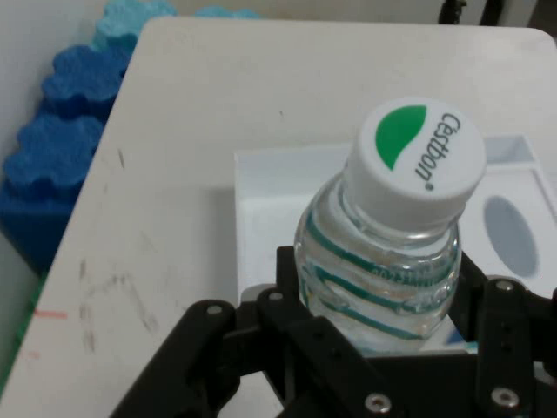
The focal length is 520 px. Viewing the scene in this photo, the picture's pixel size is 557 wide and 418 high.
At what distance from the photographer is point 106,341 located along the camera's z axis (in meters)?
0.499

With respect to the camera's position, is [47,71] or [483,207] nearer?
[483,207]

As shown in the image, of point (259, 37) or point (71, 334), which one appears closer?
point (71, 334)

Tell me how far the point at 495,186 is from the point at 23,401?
0.475 metres

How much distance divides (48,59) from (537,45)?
72.3 centimetres

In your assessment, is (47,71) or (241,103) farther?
(47,71)

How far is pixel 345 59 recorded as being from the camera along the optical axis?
2.431ft

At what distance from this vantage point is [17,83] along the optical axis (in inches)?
28.86

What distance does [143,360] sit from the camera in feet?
1.601

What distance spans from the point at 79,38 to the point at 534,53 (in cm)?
72.2

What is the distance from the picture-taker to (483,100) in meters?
0.690

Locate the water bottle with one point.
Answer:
[388,252]

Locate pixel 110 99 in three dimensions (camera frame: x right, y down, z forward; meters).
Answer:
(-0.239, -0.154, 0.749)

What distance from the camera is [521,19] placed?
1.216 m

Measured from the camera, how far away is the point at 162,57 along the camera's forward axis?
75.8cm

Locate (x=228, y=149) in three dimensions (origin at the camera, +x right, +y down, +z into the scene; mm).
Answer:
(-62, -72, 645)

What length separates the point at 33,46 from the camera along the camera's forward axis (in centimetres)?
77.1

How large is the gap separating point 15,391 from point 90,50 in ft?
1.748
